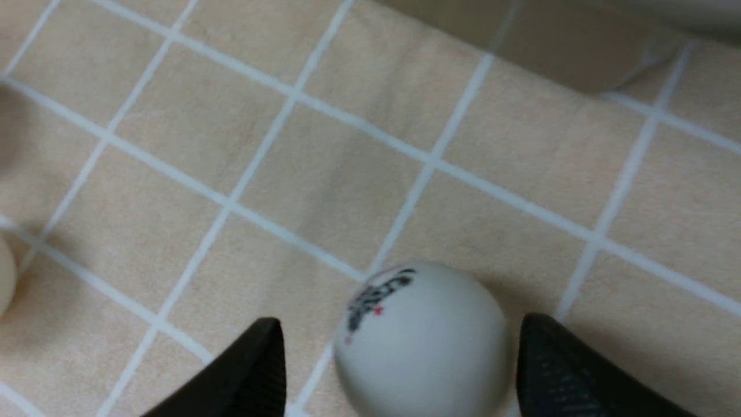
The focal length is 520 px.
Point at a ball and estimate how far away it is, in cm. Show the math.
Position in the image: (423, 362)
Endpoints: (334, 339), (510, 339)
Span in pixels = 510 - 334 = 176 px
Actual span ≈ 3.7 cm
Distance from the camera = focal length · actual span / span in pixels = 520 · 3.7 / 176 = 10.9 cm
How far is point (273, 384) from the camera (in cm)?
10.6
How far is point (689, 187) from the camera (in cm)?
13.7
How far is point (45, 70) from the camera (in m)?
0.175
